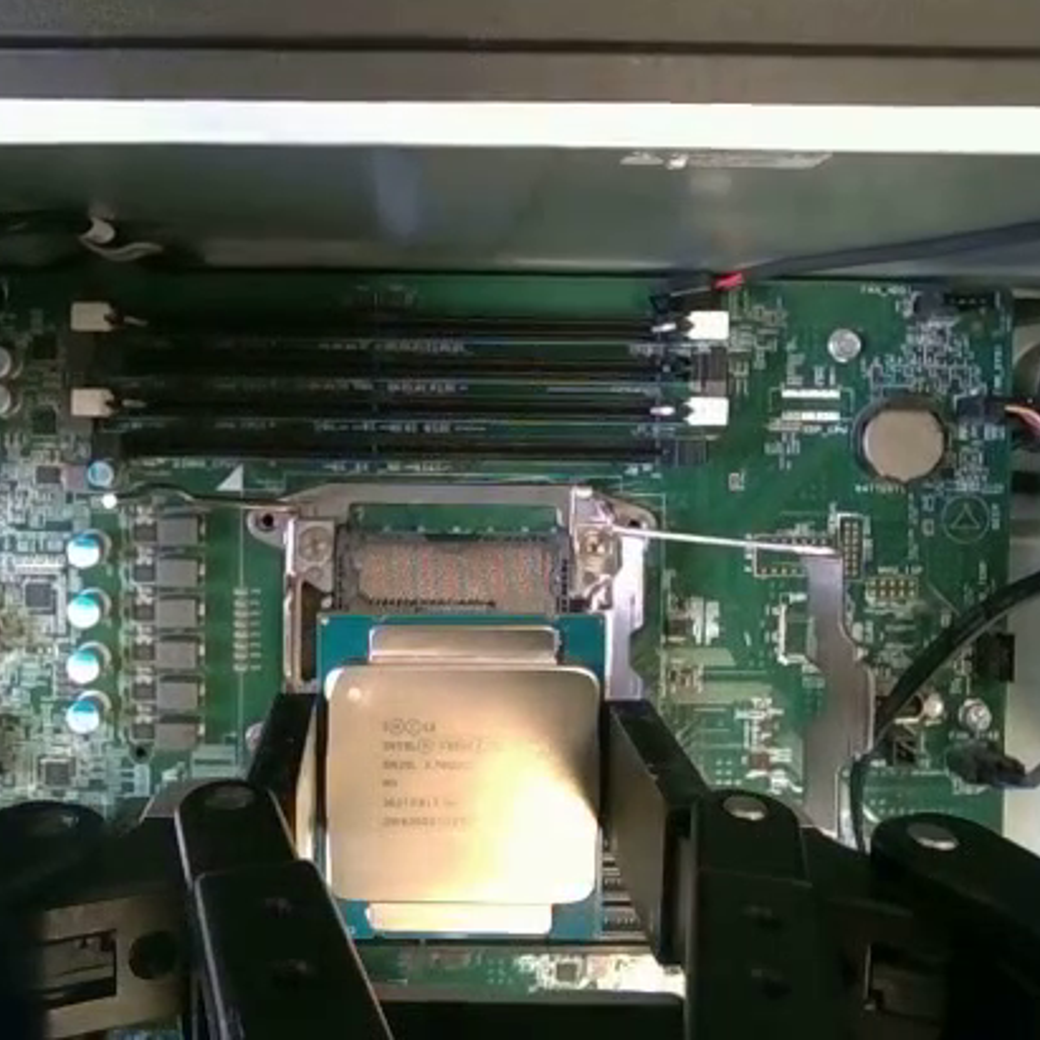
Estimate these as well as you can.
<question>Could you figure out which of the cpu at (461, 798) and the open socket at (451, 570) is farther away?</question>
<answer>open socket</answer>
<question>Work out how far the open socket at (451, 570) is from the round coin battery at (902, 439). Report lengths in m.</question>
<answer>0.119</answer>
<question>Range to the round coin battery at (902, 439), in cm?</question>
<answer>25.1</answer>
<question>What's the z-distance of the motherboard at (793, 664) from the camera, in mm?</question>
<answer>257</answer>
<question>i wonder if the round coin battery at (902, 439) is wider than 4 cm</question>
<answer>nope</answer>
